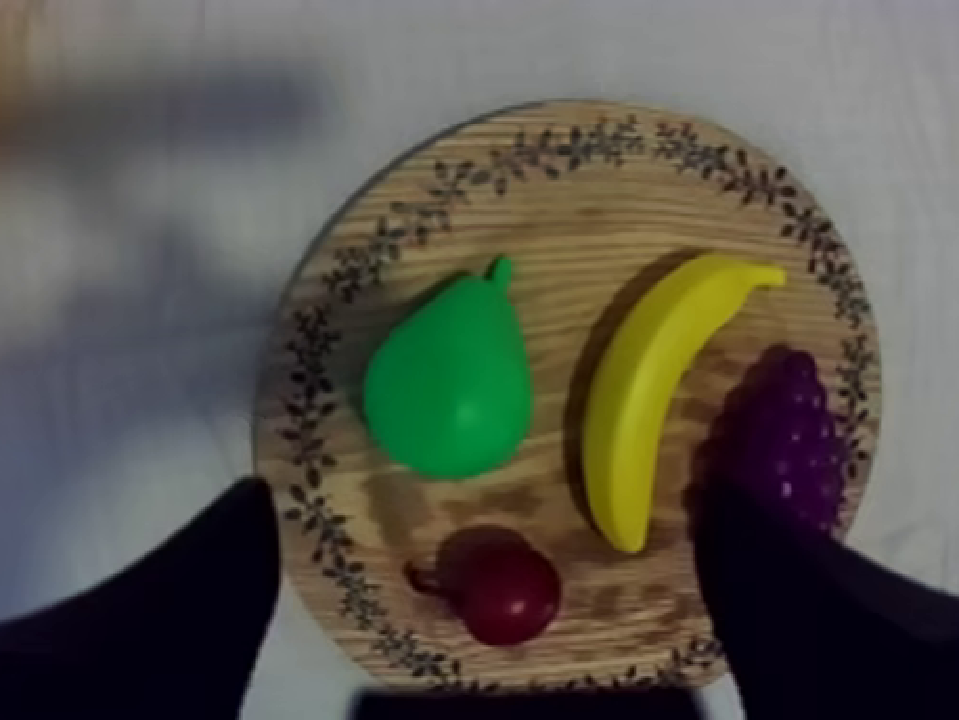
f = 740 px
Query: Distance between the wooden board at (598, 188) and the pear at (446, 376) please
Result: About 123 mm
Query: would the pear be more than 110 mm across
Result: No
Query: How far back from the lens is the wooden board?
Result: About 345 mm
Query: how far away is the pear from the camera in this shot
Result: About 296 mm
